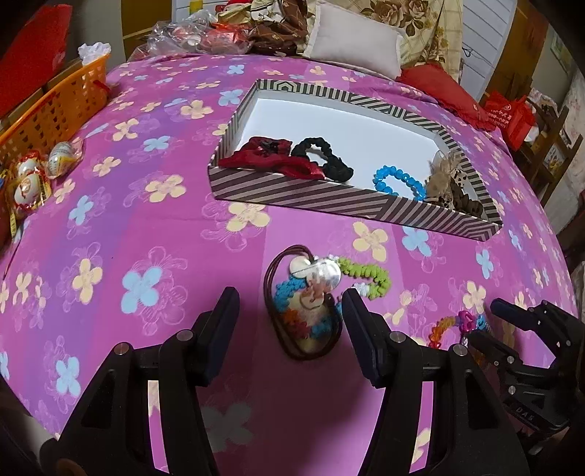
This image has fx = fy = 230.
Estimate how far the spot at pixel column 128, row 276 lies from the spot at pixel column 116, row 242 in the physical scene.
A) 7.3 centimeters B) 13.9 centimeters C) 3.8 centimeters
Answer: C
Estimate how far the spot at pixel column 351, row 251 lies from the spot at pixel column 164, row 245 in the physical scene.
A) 15.1 centimeters B) 6.9 centimeters
Answer: A
Estimate how far the spot at pixel column 223, row 55 lies from the spot at pixel column 422, row 162 in the physical scene.
A) 64.3 centimeters B) 35.8 centimeters
Answer: A
Is the spot at pixel column 223, row 55 set back farther from the camera than the spot at pixel column 351, row 251?
A) Yes B) No
Answer: A
